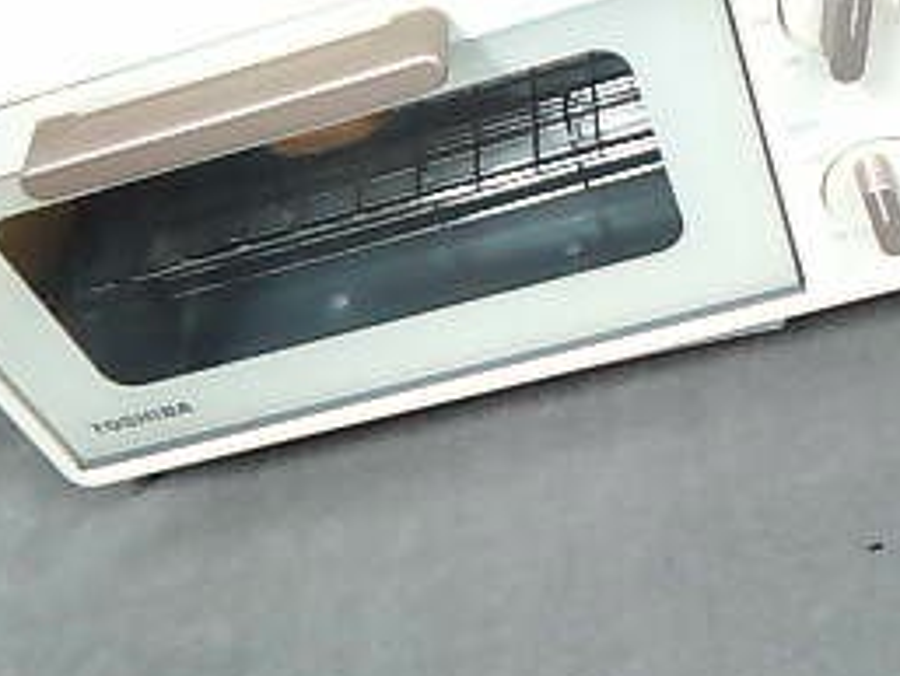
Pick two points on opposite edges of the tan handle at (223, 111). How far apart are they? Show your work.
Actual span ~ 13.0 cm
Opposite edges: (21, 171), (445, 47)
Span in the image = sqrt((445 - 21)**2 + (171 - 47)**2) = 442 px
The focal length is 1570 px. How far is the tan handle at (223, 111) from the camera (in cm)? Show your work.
Depth = focal length * actual span / span in the image = 1570 * 13.0 / 442 = 46.2 cm
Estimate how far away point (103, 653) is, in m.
0.599
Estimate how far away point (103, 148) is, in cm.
45.9
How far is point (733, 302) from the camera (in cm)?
56.4
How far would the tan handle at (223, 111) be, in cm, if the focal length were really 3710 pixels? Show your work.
Depth = focal length * actual span / span in the image = 3710 * 13.0 / 442 = 109.1 cm
